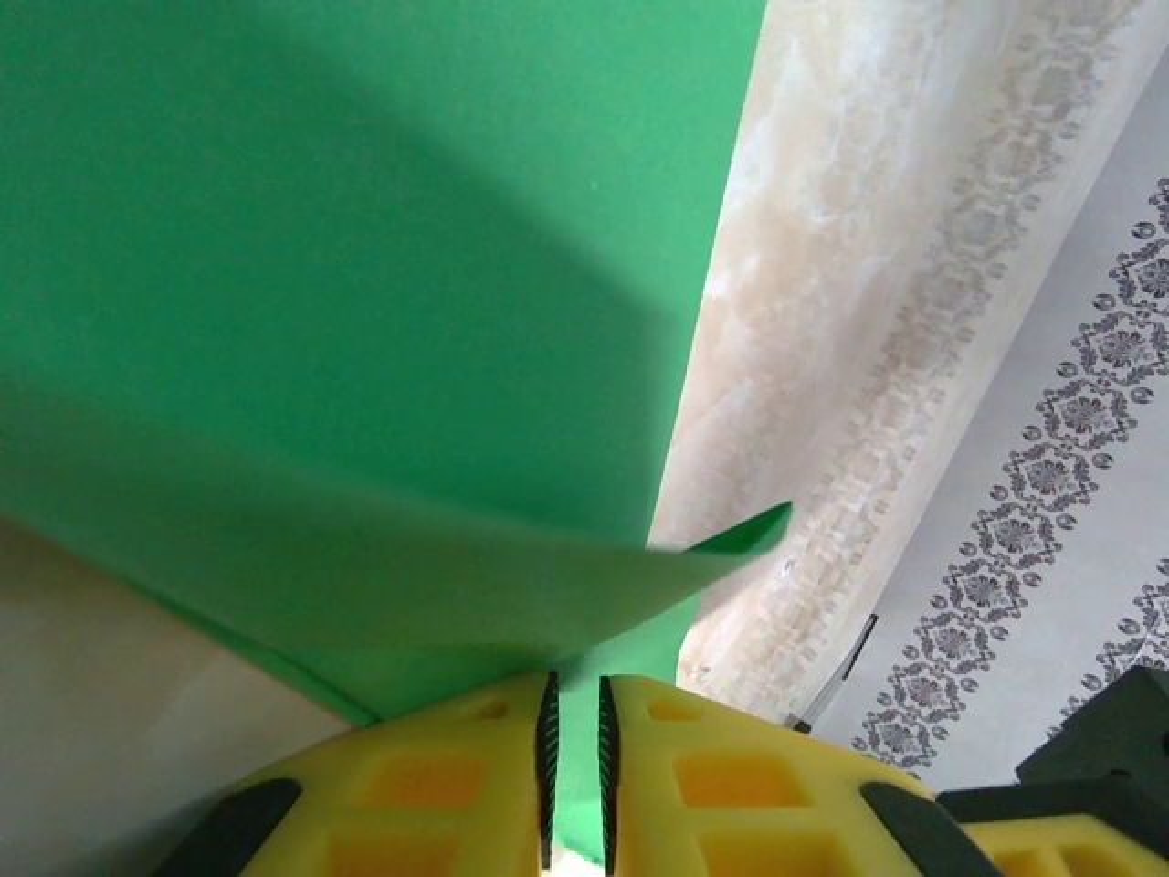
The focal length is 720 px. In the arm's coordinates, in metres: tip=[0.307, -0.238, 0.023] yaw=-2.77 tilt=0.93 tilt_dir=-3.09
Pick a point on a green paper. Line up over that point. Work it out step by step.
Green paper: at (366, 274)
Spot straight below the gripper: (554, 689)
Gap right in the picture ~ -0.013 m
Gap up in the picture ~ 0.065 m
Picture right, in the arm's axes = (cos(yaw), sin(yaw)) = (cos(-2.77), sin(-2.77)) = (-0.932, -0.363)
Picture up, in the arm's axes = (-sin(yaw), cos(yaw)) = (0.363, -0.932)
Move = gap right * picture right + gap up * picture up = -0.013 * (-0.932, -0.363) + 0.065 * (0.363, -0.932) = (0.036, -0.056) m
New position = tip + move = (0.307, -0.238) + (0.036, -0.056) = (0.343, -0.294) m
Distance to move = sqrt(0.036**2 + (-0.056)**2) = 0.067 m
Already lined up (within 0.02 m)? 0.067 >= 0.02, so no
